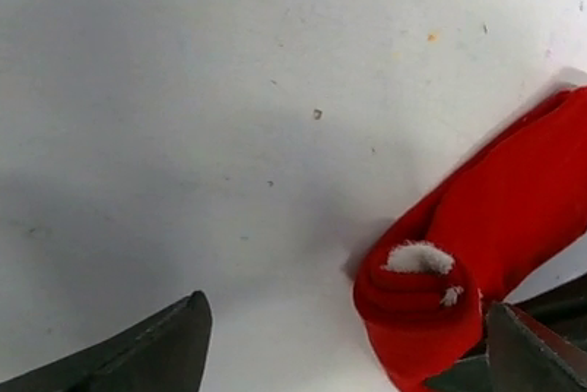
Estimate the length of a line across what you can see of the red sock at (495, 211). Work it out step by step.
True span: about 12.6 cm
Endpoints: (392, 379), (569, 91)
Apparent span = sqrt((569 - 392)^2 + (379 - 91)^2) = 338 px
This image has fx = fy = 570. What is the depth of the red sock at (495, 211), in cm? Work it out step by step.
Depth = focal length * true span / apparent span = 570 * 12.6 / 338 = 21.2 cm
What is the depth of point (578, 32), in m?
0.210
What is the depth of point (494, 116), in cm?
20.3
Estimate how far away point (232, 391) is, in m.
0.187
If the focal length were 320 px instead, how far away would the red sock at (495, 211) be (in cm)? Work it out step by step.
Depth = focal length * true span / apparent span = 320 * 12.6 / 338 = 11.9 cm
